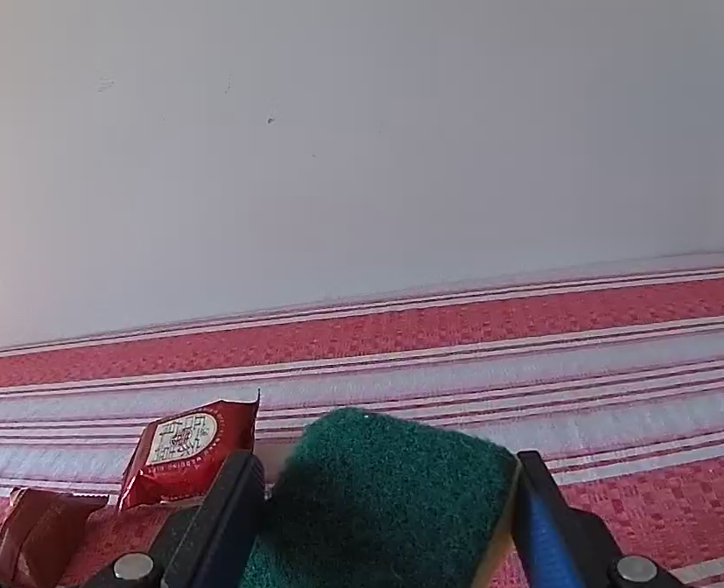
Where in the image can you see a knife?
can't see any knife
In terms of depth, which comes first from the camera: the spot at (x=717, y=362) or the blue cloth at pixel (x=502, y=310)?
can't see any blue cloth
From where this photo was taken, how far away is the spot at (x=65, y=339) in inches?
17 inches
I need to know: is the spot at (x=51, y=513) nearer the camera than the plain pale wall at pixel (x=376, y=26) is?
yes
